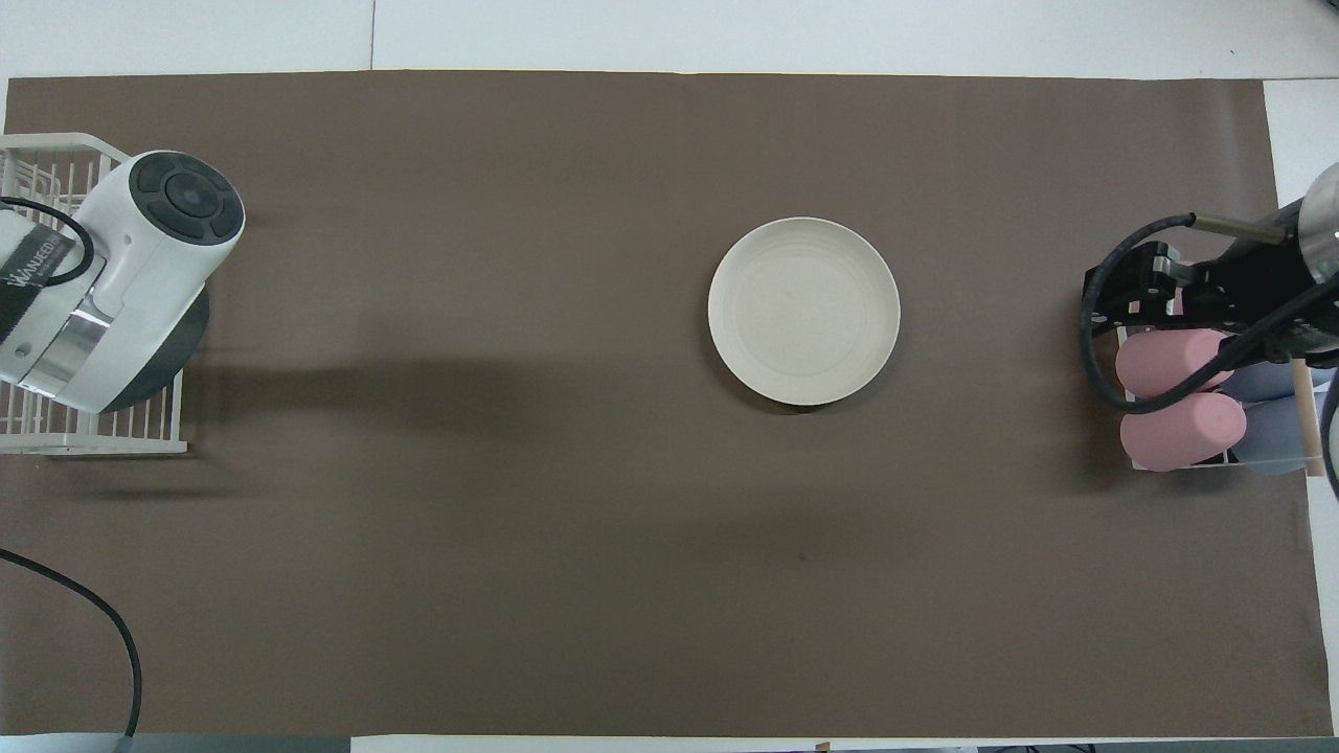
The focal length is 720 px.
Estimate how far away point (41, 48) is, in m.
0.917
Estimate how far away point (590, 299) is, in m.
0.872
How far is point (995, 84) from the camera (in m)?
0.895
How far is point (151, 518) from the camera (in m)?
0.840
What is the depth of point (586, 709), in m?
0.815
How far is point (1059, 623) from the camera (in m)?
0.821
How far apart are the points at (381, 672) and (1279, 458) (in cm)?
99.1
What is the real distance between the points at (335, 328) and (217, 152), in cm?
27.3
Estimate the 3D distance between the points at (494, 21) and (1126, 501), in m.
0.972
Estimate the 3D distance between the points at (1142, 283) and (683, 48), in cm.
68.3
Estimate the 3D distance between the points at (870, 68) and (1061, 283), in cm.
35.7
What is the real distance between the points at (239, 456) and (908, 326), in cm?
81.1
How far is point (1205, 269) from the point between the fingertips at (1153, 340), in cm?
10.9
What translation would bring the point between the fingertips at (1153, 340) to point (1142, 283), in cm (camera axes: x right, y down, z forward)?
-6.9, -2.6, -9.4
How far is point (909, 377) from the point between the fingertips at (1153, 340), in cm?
38.0
